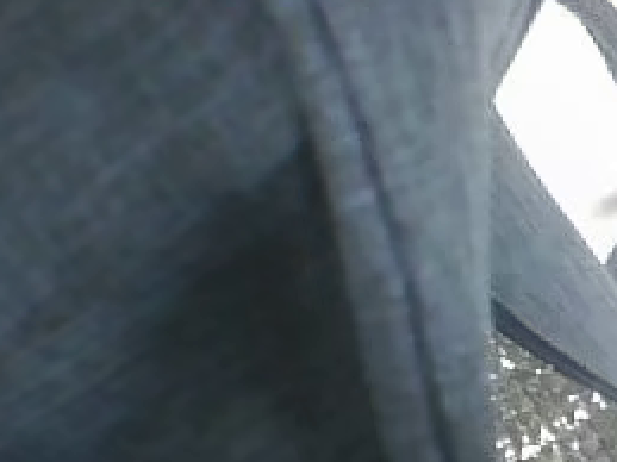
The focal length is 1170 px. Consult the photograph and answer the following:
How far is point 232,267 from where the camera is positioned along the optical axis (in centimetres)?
10.8

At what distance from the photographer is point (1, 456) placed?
0.116 meters

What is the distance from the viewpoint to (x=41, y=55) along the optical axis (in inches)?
4.12

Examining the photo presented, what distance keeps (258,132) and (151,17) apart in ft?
0.043

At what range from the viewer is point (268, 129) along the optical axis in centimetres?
9.9

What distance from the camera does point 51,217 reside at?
0.352 feet

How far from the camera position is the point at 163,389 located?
0.373ft

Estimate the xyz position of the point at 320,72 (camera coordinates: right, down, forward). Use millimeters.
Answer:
(1, -13, 93)

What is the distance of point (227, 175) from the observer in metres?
0.103

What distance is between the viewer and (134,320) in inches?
4.36

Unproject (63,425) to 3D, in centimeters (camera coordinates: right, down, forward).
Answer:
(-2.3, 1.8, 11.5)

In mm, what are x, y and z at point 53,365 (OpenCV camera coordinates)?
(-23, 12, 112)

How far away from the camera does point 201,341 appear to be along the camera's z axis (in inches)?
4.40
